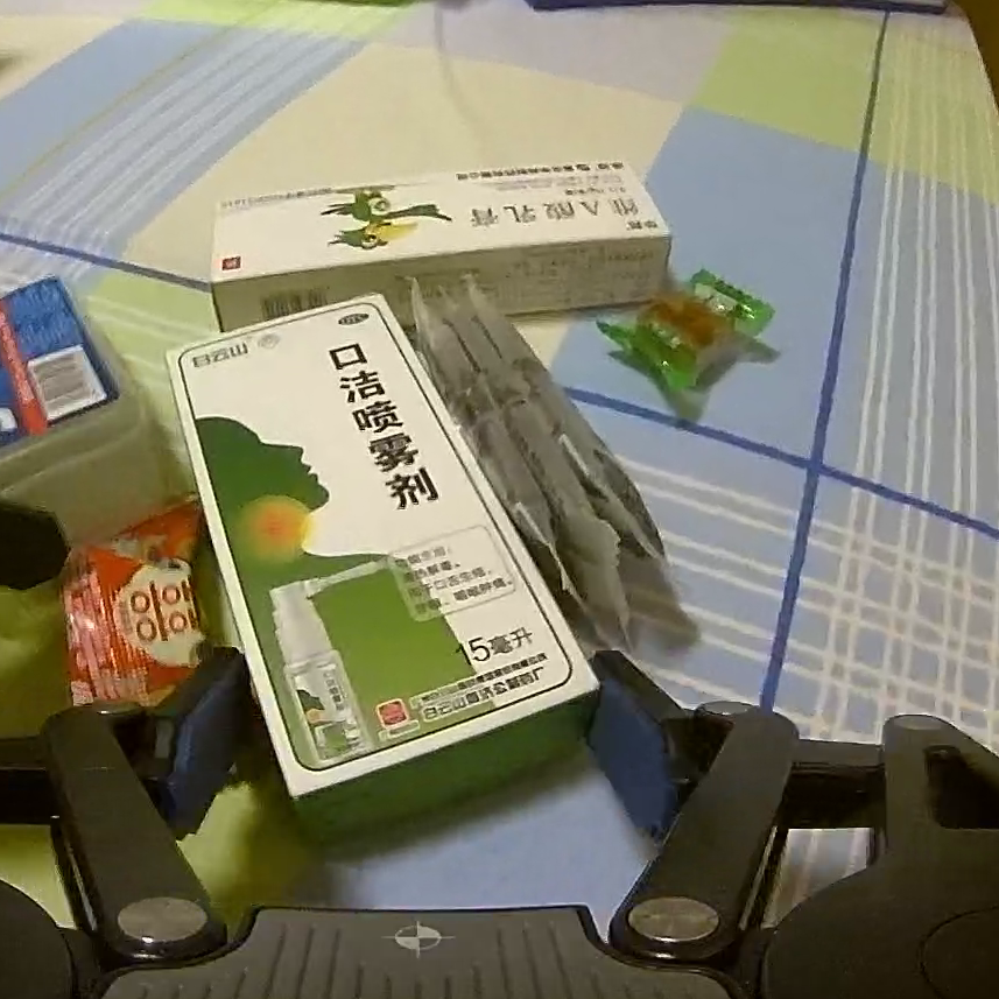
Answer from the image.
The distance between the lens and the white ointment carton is 0.227 m.
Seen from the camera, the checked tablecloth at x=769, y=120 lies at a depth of 0.322 m.
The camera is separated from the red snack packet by 0.174 m.
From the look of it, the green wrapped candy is 0.222 m from the camera.
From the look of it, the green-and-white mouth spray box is 0.166 m from the camera.
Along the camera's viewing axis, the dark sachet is 0.175 m out.
